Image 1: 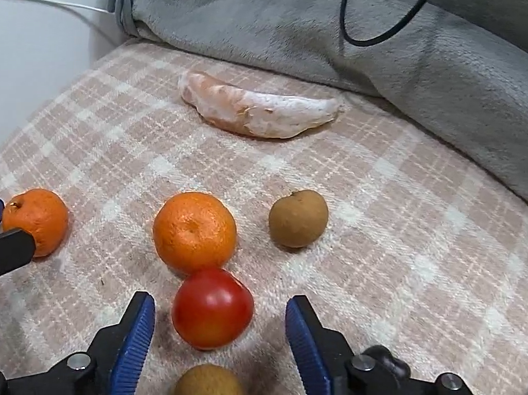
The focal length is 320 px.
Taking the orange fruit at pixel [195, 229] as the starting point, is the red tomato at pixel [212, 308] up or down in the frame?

down

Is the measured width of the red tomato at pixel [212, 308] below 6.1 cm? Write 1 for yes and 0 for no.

1

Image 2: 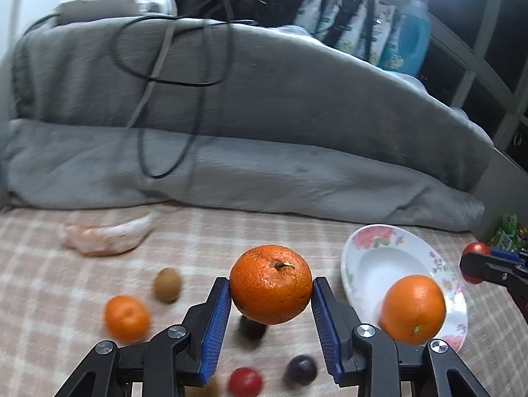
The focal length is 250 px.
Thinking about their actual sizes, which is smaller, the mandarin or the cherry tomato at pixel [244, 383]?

the cherry tomato

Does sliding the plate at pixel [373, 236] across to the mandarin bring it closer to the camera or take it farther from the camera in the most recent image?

closer

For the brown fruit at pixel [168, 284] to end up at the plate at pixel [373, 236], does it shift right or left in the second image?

right

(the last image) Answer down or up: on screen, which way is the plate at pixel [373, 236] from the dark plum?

up

